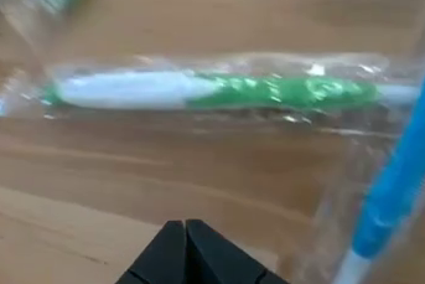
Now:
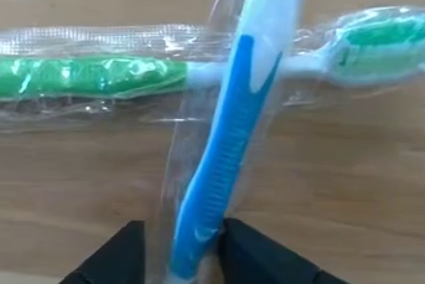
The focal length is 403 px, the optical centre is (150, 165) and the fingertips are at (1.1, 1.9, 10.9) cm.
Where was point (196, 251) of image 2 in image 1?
[380, 235]
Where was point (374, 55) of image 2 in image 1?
out of view
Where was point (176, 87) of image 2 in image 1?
[368, 105]
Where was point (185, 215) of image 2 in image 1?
[376, 204]
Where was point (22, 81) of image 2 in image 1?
[245, 93]
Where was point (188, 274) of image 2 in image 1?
[370, 254]
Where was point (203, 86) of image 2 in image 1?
[393, 105]
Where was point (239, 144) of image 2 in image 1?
out of view
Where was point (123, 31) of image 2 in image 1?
[324, 57]
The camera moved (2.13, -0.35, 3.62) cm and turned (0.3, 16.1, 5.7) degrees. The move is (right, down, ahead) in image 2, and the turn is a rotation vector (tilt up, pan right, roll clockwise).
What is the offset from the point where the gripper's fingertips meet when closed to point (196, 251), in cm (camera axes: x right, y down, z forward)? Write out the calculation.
In image 1: (380, 235)
Lens distortion: small
Without the rotation = (380, 235) rotated by (-0.3, -16.1, -5.7) degrees = (253, 214)
Parallax in x = 253 - 196 = 57 px
Pixels from centre = 253 - 150 = 103 px
Depth = (focal length * move right - pixels from centre * move ahead) / parallax = (403 * 2.13 - 103 * 3.62) / 57 = (858.39 - 372.86) / 57 = 485.53 / 57 = 8.5 cm
Right of the camera = (x - centre x) * depth / focal length = (196 - 150) * 8.5 / 403 = 1.0 cm
Down from the camera = (y - centre y) * depth / focal length = (251 - 165) * 8.5 / 403 = 1.8 cm
Offset = (right, down, depth) - fingertips = (1.0, 1.8, 8.5) - (1.1, 1.9, 10.9) = (-0.1, -0.1, -2.4) cm
Between the fingers? yes
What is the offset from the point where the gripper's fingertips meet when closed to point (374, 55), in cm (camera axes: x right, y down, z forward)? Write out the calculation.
In image 1: out of view, so can't triangulate
Estimated depth ~ 9.1 cm
Right of the camera = (x - centre x) * depth / focal length = (374 - 150) * 9.1 / 403 = 5.1 cm
Down from the camera = (y - centre y) * depth / focal length = (55 - 165) * 9.1 / 403 = -2.5 cm
Offset = (right, down, depth) - fingertips = (5.1, -2.5, 9.1) - (1.1, 1.9, 10.9) = (4.0, -4.4, -1.8) cm
Between the fingers? no
